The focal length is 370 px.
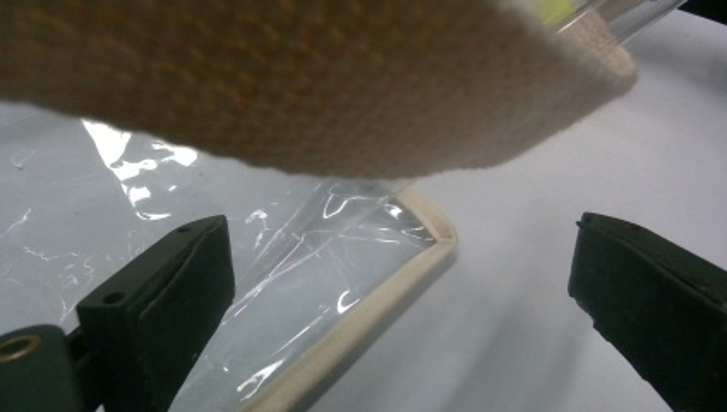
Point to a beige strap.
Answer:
(300,84)

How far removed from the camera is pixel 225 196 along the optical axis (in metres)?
0.180

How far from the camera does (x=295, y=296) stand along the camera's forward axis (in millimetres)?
149

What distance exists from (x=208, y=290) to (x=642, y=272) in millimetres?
87

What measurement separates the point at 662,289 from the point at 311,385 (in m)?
0.100

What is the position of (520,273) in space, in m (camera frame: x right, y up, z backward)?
(0.072, -0.031, -0.171)

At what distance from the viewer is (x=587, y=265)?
0.086 m

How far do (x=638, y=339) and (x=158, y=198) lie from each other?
185mm

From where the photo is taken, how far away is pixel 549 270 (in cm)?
17.4

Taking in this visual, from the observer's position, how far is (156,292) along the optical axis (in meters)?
0.062

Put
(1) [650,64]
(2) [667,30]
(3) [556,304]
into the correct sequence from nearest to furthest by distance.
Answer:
(3) [556,304], (1) [650,64], (2) [667,30]

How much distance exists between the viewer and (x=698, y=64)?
0.353m

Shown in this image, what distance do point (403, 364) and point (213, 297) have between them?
8.3cm

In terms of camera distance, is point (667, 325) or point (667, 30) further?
point (667, 30)

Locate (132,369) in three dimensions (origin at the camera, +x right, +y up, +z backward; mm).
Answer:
(-36, -25, -57)

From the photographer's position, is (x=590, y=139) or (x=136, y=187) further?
(x=590, y=139)

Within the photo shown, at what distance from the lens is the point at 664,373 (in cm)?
6.8

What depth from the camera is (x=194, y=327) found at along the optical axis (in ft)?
0.242
